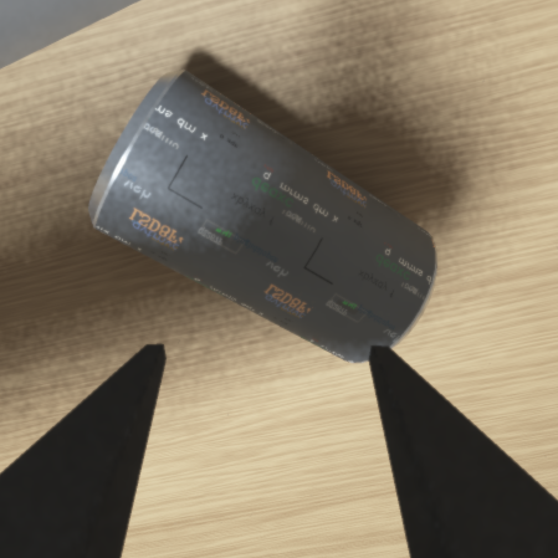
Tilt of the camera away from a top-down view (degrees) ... 30
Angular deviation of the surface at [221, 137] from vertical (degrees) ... 41
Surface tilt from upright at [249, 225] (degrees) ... 75
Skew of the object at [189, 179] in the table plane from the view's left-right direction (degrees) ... 34
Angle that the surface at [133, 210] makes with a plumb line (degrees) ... 77
